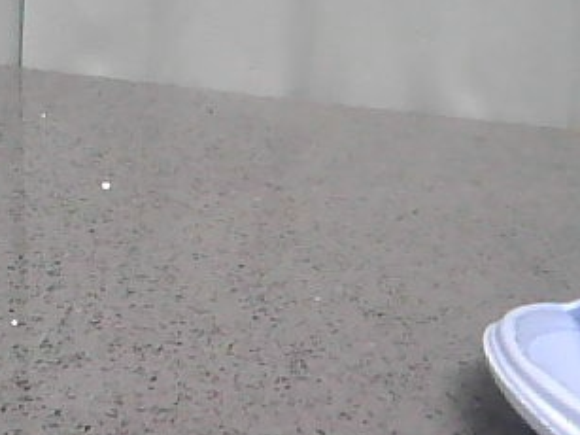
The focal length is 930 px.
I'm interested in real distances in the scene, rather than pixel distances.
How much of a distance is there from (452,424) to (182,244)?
0.476ft

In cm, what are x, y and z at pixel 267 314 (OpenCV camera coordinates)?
(-0.8, 3.6, 34.3)

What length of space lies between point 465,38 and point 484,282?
26.6 centimetres

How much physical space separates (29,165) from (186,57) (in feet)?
0.619

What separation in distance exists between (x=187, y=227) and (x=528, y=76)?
1.024 feet

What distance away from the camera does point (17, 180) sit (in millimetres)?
430

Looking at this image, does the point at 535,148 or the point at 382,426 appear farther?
the point at 535,148

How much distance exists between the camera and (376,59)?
0.622m

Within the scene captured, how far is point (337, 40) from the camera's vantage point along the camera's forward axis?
61.7 centimetres

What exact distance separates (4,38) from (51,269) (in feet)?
0.980

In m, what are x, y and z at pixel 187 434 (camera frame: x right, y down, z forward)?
(-0.030, 0.064, 0.270)

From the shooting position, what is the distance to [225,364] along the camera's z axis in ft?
1.010

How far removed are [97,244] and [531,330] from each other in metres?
0.176

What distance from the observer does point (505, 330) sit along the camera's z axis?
28.5 centimetres

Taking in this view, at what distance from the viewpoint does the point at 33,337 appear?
306 mm

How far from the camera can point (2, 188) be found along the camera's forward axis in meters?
0.421

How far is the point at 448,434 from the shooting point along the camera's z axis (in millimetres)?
290

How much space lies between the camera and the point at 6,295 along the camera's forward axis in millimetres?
329

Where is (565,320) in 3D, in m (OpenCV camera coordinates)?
(0.091, 0.034, 0.316)
